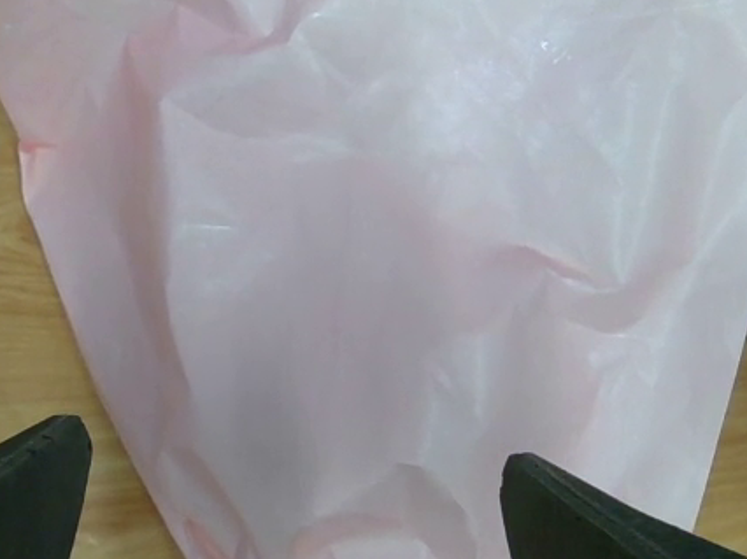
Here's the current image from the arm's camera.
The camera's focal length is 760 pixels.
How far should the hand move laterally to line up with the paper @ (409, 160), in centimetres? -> right: 3.7cm
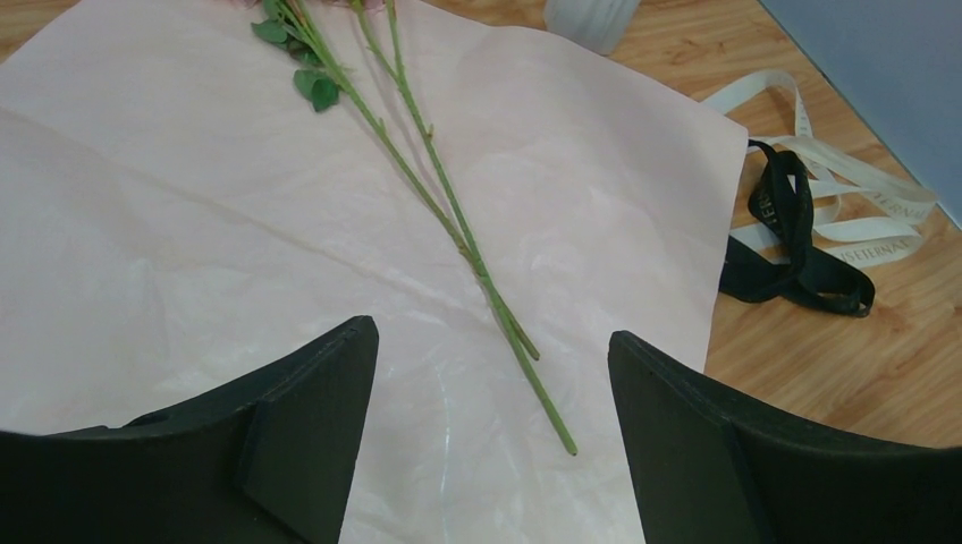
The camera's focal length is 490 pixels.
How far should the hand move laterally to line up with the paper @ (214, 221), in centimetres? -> left: 18.9cm
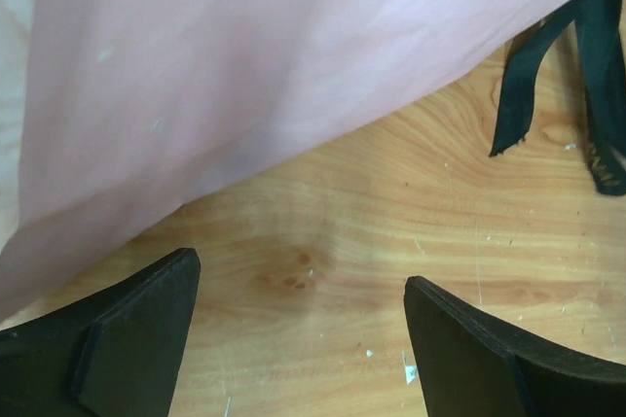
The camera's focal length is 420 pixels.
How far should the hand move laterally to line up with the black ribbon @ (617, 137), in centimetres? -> right: 18.7cm
